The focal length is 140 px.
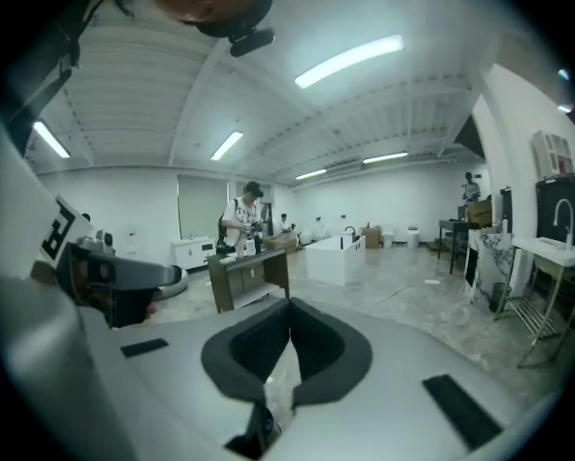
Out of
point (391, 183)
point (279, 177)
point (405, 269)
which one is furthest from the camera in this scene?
point (279, 177)

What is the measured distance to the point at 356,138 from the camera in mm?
2740

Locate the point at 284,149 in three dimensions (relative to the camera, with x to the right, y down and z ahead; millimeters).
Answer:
(-84, -2007, 3186)

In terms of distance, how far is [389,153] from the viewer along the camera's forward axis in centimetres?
293.3

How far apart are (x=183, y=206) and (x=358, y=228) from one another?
5.30 meters

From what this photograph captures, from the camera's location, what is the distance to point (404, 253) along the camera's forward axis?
2.84 m

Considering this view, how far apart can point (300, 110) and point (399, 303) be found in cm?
309.8

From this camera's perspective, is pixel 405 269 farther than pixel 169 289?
Yes

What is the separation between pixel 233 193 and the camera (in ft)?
13.48

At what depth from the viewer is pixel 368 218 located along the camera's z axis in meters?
4.21

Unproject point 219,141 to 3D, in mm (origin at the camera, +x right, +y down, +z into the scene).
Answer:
(-1434, -1870, 2477)

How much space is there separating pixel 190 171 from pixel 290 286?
3757mm

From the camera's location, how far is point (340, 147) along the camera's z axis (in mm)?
3212

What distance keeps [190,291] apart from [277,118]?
337.2 centimetres

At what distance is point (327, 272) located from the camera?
82.13 inches

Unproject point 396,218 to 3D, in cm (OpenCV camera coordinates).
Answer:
(334.2, -37.3, 362.8)

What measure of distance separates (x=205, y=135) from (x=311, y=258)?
9.957ft

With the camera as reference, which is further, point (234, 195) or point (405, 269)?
point (234, 195)

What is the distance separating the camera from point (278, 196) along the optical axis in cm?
543.9

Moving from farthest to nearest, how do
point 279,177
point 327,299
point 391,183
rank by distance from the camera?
1. point 279,177
2. point 391,183
3. point 327,299

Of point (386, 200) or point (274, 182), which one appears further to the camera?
point (274, 182)

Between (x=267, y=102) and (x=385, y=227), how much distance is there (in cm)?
446.4

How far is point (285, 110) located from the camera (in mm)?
1885
